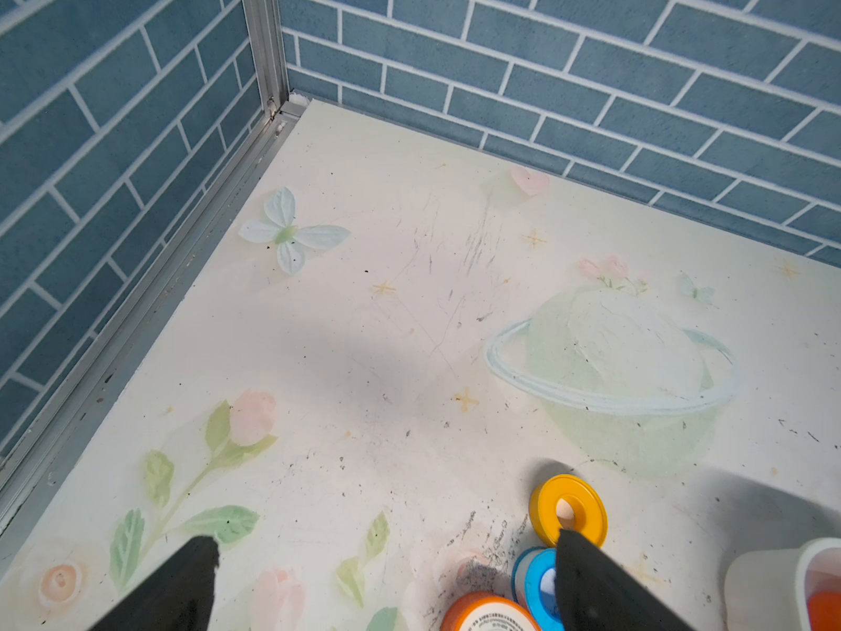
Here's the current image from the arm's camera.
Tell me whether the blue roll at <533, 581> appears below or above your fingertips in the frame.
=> below
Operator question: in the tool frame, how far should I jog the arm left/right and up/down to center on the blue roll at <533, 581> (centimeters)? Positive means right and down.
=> 10.9, 17.6
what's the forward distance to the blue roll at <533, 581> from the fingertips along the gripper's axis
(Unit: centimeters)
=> 9.2
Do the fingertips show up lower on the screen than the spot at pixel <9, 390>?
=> yes
